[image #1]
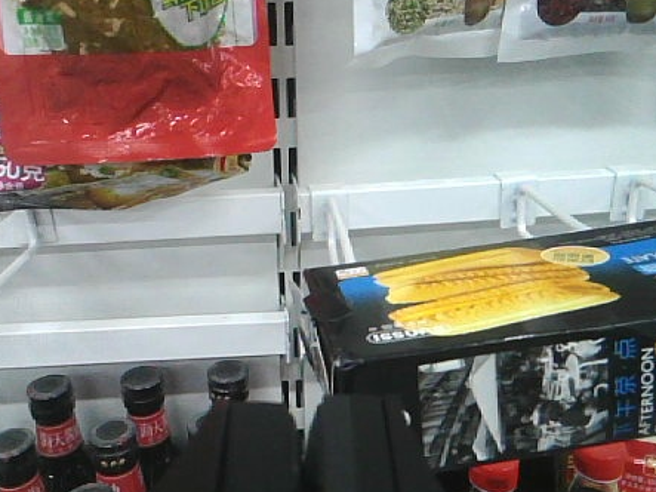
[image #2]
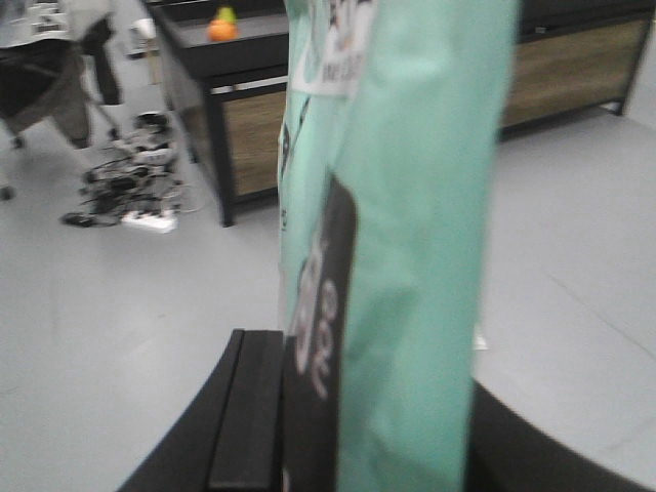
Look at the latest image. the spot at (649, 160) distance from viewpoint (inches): 92.1
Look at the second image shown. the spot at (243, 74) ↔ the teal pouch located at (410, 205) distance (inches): 68.3
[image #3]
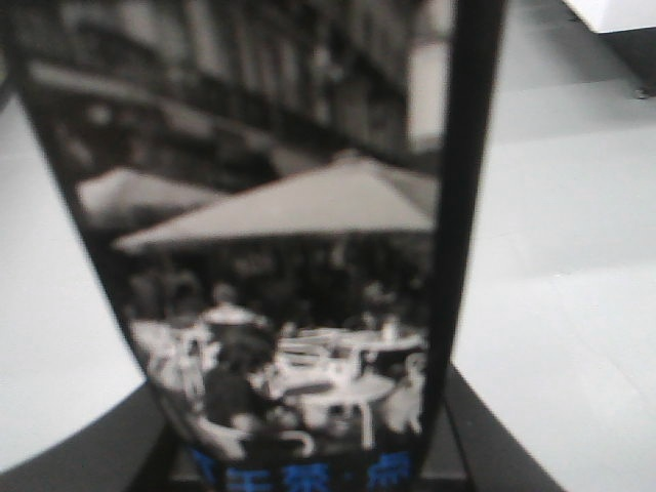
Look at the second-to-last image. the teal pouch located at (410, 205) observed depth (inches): 2.5
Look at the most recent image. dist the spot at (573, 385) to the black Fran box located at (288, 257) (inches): 49.4
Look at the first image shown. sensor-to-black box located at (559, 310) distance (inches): 8.2
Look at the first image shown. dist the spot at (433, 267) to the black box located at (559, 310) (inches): 2.0
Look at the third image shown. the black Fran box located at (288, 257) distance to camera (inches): 2.1
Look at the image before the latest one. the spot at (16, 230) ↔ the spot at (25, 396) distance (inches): 36.0
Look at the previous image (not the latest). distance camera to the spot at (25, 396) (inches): 55.6
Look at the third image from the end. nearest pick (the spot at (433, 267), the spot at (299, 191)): spot at (433, 267)
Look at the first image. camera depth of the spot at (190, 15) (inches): 15.2
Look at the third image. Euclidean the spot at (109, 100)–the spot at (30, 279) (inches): 68.1
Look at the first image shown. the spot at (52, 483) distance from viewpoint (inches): 21.7
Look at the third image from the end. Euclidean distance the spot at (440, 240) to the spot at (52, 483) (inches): 13.8
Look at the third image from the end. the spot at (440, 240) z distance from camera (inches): 22.2
